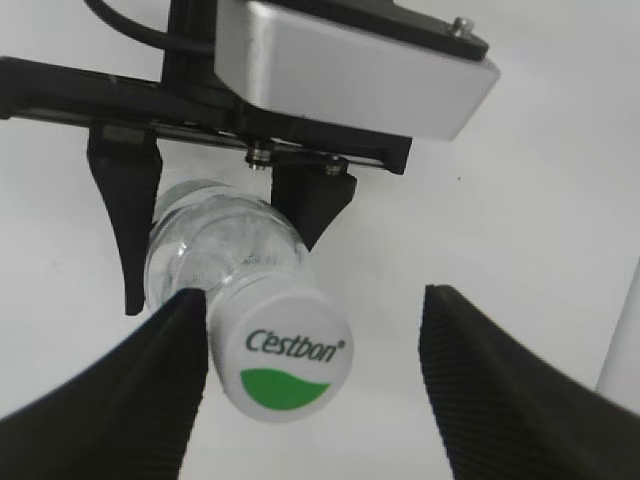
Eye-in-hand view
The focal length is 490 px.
Q1. how far in front of the tool tip is the white cap, along the approach
A1. around 0.009 metres

Q2. The white cap sideways from the fingers: how far?
A2. left 0.010 metres

